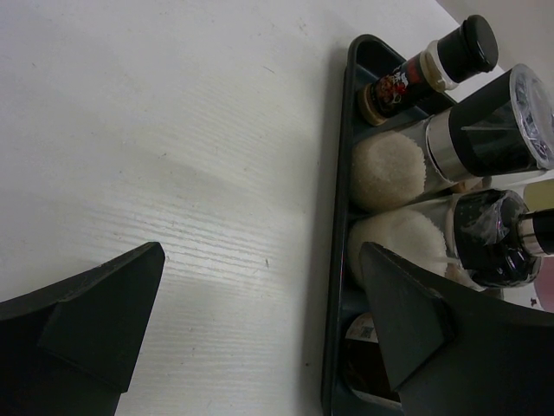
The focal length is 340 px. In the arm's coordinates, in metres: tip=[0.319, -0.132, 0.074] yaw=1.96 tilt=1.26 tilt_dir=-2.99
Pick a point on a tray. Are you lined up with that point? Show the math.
Tray: at (372, 58)
Where the gripper would land if it went straight down: (201, 267)
Gap right in the picture ≈ 0.153 m
Gap up in the picture ≈ 0.210 m
Picture right, in the arm's axes = (cos(yaw), sin(yaw)) = (cos(1.96), sin(1.96)) = (-0.379, 0.925)
Picture up, in the arm's axes = (-sin(yaw), cos(yaw)) = (-0.925, -0.379)
Move = gap right × picture right + gap up × picture up = 0.153 × (-0.379, 0.925) + 0.210 × (-0.925, -0.379) = (-0.252, 0.062) m
Goal = tip + move = (0.319, -0.132) + (-0.252, 0.062) = (0.067, -0.070) m
Length of the move = √((-0.252)² + 0.062²) = 0.260 m
Lined up (within 0.02 m)? 0.260 ≥ 0.02, so no
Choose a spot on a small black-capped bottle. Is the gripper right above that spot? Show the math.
Small black-capped bottle: at (466, 52)
Where the gripper would land if it went straight down: (201, 267)
Gap right in the picture ≈ 0.142 m
Gap up in the picture ≈ 0.149 m
Picture right, in the arm's axes = (cos(yaw), sin(yaw)) = (cos(1.96), sin(1.96)) = (-0.379, 0.925)
Picture up, in the arm's axes = (-sin(yaw), cos(yaw)) = (-0.925, -0.379)
Move = gap right × picture right + gap up × picture up = 0.142 × (-0.379, 0.925) + 0.149 × (-0.925, -0.379) = (-0.192, 0.075) m
Goal = tip + move = (0.319, -0.132) + (-0.192, 0.075) = (0.127, -0.057) m
Length of the move = √((-0.192)² + 0.075²) = 0.206 m
Lined up (within 0.02 m)? 0.206 ≥ 0.02, so no
